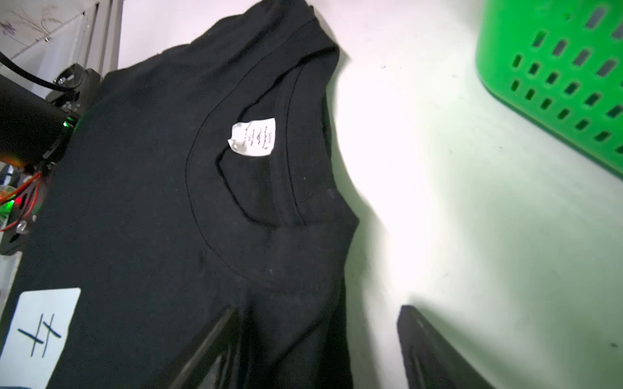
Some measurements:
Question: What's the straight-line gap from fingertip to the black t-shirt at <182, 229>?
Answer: 0.094 m

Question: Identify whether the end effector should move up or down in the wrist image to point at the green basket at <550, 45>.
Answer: up

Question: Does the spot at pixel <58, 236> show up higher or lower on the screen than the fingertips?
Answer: higher

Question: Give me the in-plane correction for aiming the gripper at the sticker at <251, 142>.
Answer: 0.041 m to the left, then 0.052 m up

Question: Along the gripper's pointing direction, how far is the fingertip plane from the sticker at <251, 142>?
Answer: 0.076 m

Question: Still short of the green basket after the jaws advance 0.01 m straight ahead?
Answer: yes

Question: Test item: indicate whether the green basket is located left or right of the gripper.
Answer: right

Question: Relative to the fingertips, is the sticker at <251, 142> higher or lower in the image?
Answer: higher

